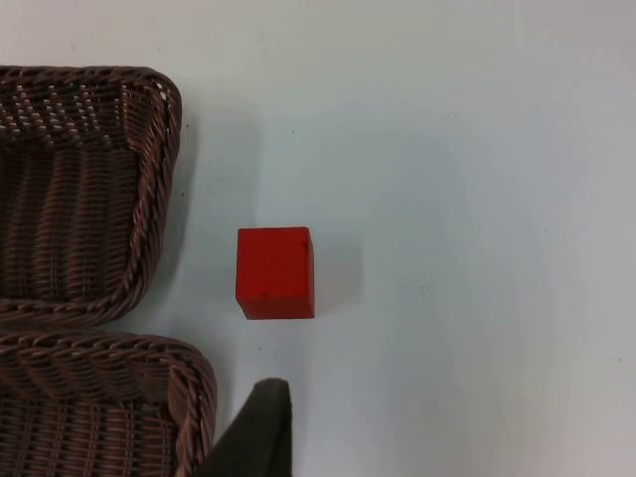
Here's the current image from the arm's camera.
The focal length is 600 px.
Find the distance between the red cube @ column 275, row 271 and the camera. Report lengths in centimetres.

It's about 39.1 cm away.

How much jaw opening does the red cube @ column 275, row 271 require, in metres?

Probably around 0.050 m.

